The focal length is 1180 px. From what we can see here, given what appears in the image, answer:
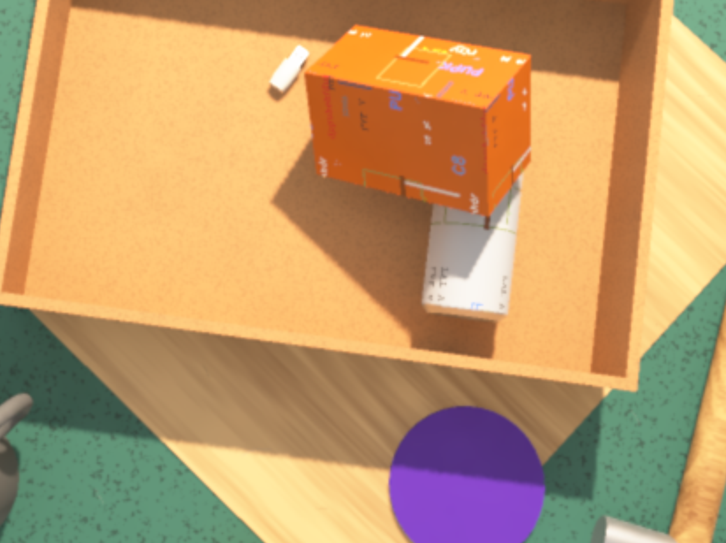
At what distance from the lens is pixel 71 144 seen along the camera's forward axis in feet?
2.472

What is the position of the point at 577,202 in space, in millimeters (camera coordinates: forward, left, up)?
(785, -139, 45)

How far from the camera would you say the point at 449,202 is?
27.28 inches

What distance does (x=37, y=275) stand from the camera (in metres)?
0.747

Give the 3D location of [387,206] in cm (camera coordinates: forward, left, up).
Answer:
(77.2, -1.6, 4.3)

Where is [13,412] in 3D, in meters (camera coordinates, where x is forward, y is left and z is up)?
(0.659, 0.197, -0.079)

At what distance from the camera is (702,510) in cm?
75.9

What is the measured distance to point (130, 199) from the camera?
0.755 metres

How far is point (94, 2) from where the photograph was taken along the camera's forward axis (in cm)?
76.0

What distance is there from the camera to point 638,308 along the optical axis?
0.711 meters

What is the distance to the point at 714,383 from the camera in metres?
0.771

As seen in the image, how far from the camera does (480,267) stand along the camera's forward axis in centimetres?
72.2
